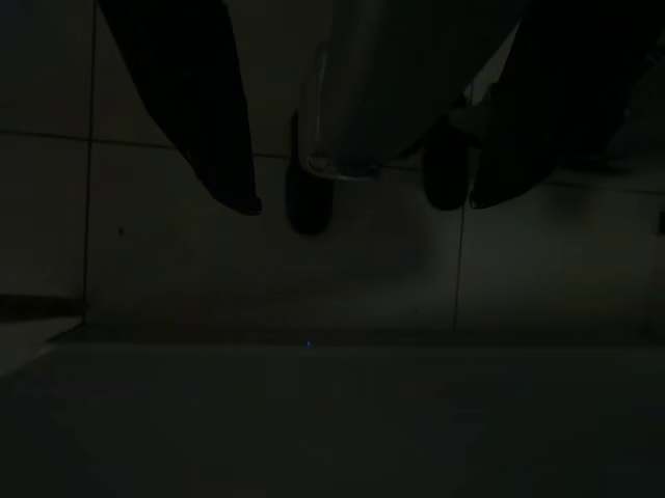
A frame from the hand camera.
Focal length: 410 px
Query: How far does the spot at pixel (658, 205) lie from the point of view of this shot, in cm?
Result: 76.4
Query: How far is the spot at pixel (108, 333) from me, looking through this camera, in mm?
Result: 553
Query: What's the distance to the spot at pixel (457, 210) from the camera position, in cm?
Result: 68.9
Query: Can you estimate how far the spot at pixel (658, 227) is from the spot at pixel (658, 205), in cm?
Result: 4.1
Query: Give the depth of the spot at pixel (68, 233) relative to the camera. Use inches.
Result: 22.9
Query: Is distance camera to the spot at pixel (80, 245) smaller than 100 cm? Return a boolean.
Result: True
